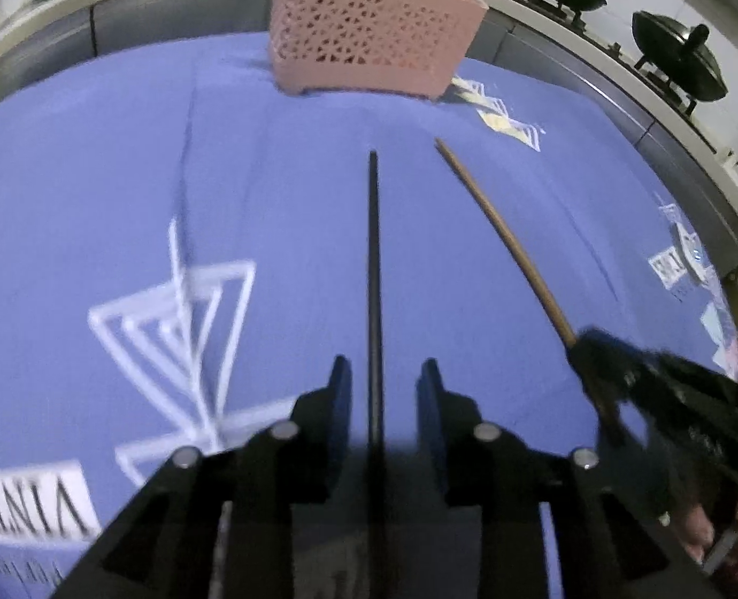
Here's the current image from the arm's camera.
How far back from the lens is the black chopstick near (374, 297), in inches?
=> 6 inches.
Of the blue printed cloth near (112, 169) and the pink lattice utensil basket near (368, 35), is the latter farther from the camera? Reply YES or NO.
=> YES.
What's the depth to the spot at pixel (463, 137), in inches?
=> 9 inches.
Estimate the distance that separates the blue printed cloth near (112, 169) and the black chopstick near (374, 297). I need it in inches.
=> 7 inches.
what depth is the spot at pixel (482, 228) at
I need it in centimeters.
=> 19 centimeters.
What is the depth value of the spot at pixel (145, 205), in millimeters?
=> 138 millimeters.
